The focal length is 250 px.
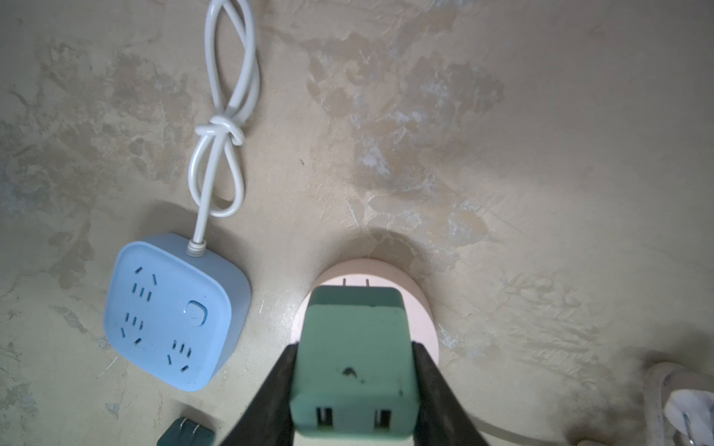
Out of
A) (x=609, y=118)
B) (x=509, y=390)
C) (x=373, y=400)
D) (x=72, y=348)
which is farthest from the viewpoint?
(x=72, y=348)

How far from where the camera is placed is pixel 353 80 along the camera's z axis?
16.9cm

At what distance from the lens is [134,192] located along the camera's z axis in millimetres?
208

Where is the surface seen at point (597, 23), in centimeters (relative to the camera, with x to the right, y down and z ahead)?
(14.2, -10.7, 14.5)

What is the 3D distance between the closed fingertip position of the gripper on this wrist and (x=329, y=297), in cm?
2.5

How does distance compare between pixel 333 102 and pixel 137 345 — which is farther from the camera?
pixel 137 345

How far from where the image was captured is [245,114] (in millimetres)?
169

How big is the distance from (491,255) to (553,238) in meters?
0.040

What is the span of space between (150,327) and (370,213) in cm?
18.4

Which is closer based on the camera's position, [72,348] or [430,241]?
[430,241]

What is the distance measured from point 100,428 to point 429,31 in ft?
1.479

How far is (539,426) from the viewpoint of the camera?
0.191m

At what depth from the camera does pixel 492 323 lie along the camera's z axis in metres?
0.183

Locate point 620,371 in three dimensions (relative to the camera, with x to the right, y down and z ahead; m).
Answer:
(0.188, 0.098, 0.176)

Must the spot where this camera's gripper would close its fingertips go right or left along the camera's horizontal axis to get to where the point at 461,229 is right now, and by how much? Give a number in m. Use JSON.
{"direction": "right", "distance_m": 0.075}

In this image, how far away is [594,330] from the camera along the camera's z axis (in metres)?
0.173

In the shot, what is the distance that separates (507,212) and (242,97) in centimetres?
19.1

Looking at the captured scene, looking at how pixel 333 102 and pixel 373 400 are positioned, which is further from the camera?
pixel 333 102

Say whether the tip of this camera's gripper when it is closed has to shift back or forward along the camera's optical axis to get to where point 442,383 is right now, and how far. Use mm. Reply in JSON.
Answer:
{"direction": "back", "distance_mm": 18}

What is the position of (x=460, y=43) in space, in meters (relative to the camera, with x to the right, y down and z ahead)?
(0.067, -0.103, 0.156)

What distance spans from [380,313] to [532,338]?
0.155 m

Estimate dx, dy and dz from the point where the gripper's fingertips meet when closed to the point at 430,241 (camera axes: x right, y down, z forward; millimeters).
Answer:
(55, -37, 84)

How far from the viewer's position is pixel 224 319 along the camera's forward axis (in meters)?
0.180

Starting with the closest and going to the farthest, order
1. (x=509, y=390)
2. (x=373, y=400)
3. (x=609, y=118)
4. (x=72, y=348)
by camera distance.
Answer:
(x=373, y=400) → (x=609, y=118) → (x=509, y=390) → (x=72, y=348)

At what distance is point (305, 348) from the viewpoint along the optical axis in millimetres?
83

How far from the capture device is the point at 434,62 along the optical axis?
0.160m
